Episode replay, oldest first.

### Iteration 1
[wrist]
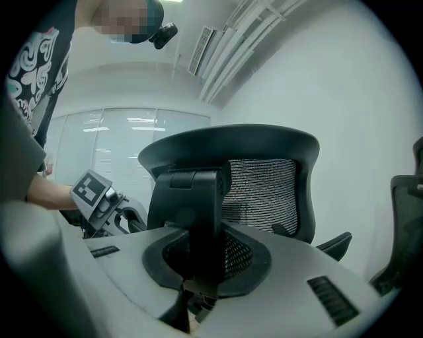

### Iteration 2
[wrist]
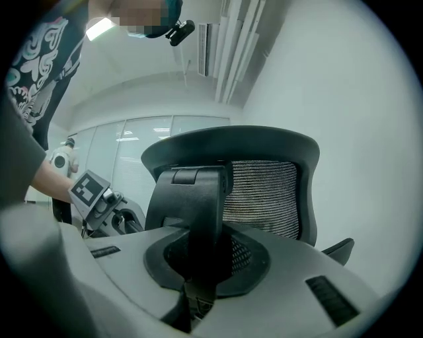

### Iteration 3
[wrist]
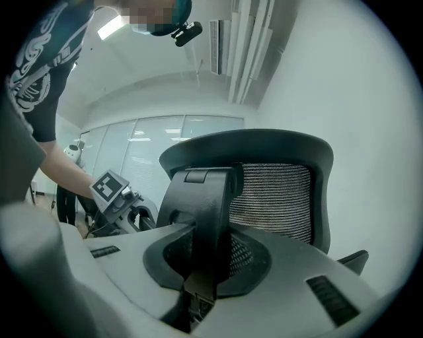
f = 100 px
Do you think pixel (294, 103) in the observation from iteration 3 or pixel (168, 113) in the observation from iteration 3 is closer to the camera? Pixel (294, 103) in the observation from iteration 3
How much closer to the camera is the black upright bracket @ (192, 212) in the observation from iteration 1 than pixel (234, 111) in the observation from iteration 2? 173 cm
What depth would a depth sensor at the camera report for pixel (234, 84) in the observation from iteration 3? 135 cm
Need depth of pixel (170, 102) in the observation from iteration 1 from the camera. 165 cm
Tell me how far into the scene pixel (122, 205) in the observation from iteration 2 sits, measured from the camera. 18 cm
